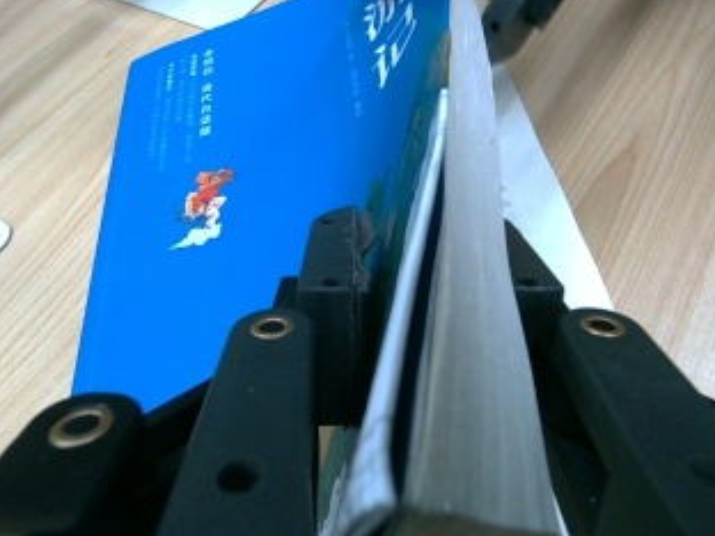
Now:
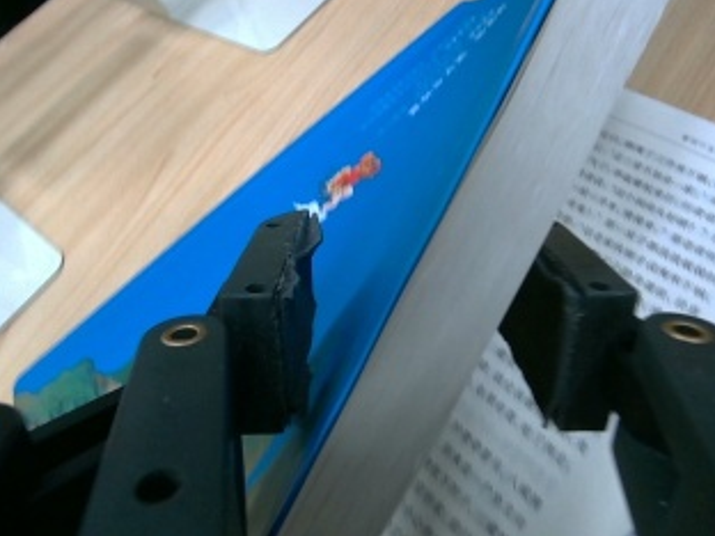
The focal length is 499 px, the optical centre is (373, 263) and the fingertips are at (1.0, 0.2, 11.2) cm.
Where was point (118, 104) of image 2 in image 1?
[69, 82]
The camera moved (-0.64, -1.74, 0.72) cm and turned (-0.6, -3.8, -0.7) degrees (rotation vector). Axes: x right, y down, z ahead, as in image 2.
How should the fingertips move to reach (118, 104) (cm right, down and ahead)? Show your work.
Match in image 1: (69, 82)
Lens distortion: small
Corrected for the turn = (69, 82) rotated by (0.6, 3.8, 0.7) degrees = (114, 79)
Parallax in y = 79 - 104 = -25 px
Pixels from centre = 79 - 263 = -184 px
Depth = (focal length * move down - pixels from centre * move ahead) / parallax = (499 * (-1.74) - (-184) * 0.72) / (-25) = (-868.26 - (-132.48)) / (-25) = -735.78 / (-25) = 29.4 cm
Right of the camera: about -15.2 cm
Down from the camera: about -9.5 cm
Offset = (right, down, depth) - fingertips = (-15.2, -9.5, 29.4) - (1.0, 0.2, 11.2) = (-16.2, -9.7, 18.2) cm
Between the fingers? no
